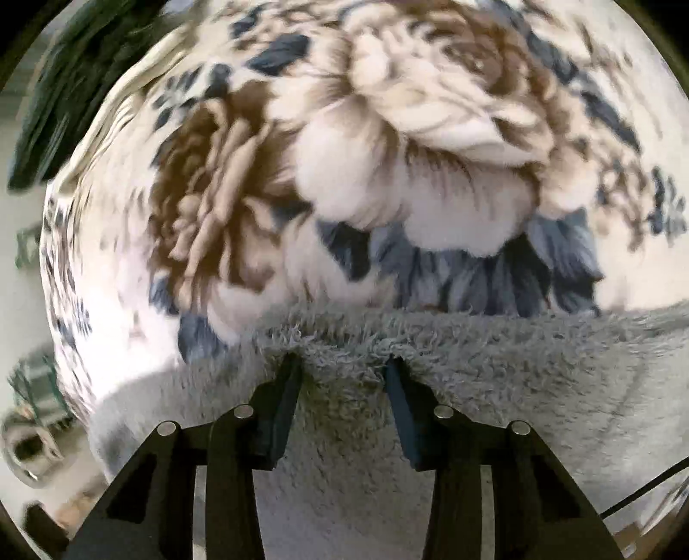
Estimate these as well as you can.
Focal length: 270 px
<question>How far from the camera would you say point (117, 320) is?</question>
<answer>I'd estimate 20.8 cm.</answer>
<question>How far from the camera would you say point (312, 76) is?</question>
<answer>I'd estimate 14.3 cm.</answer>
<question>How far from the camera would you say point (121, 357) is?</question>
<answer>I'd estimate 20.3 cm.</answer>
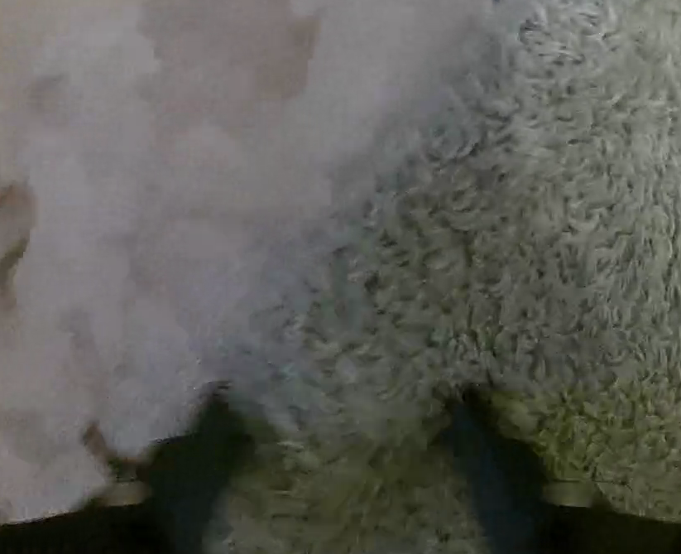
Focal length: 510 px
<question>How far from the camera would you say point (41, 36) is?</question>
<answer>I'd estimate 10.8 cm.</answer>
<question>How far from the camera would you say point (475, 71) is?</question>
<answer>I'd estimate 11.8 cm.</answer>
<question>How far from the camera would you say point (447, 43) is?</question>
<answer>I'd estimate 11.7 cm.</answer>
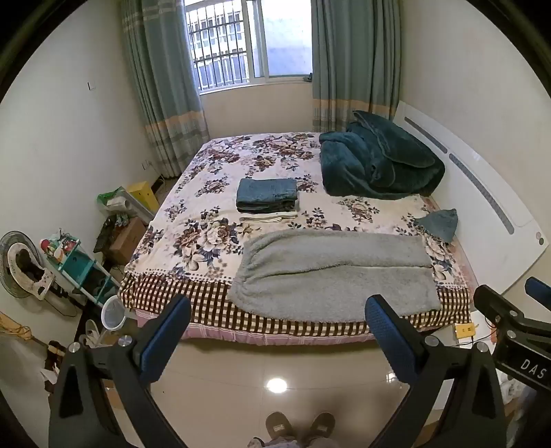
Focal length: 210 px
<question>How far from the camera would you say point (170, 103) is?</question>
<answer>I'd estimate 175.7 cm.</answer>
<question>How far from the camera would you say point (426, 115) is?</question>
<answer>I'd estimate 110.5 cm.</answer>
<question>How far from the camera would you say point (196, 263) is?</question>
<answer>I'd estimate 90.2 cm.</answer>
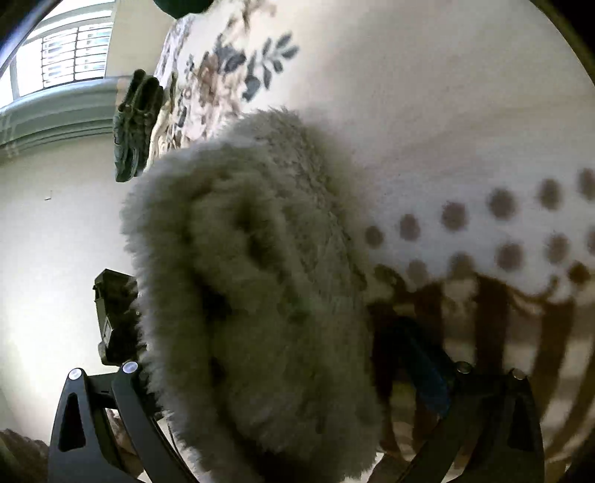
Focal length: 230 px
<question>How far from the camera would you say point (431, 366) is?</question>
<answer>I'd estimate 6.3 cm.</answer>
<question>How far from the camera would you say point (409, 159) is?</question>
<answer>I'd estimate 6.8 cm.</answer>
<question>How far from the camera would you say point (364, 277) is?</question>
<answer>I'd estimate 9.4 cm.</answer>
